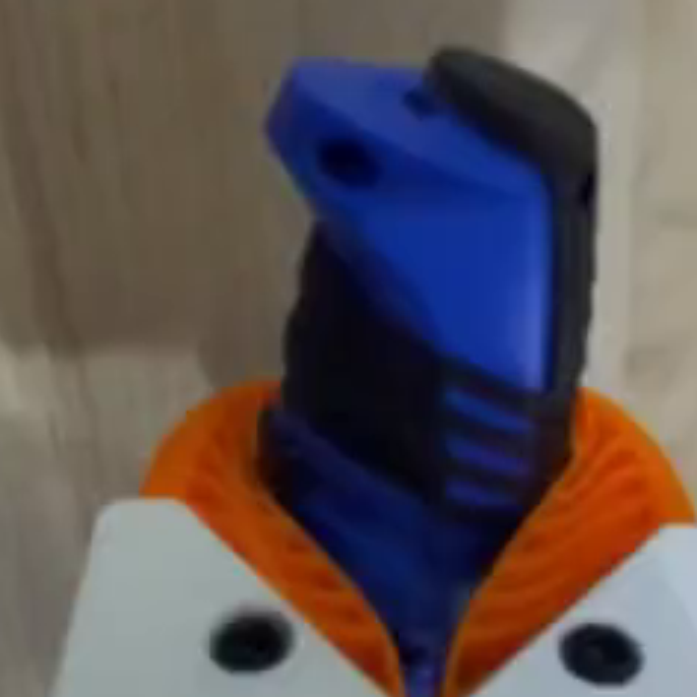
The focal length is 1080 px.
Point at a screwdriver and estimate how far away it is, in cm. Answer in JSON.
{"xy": [435, 287], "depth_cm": 15.3}
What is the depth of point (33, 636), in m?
0.25
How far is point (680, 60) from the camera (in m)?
0.25
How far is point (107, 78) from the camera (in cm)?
20.8
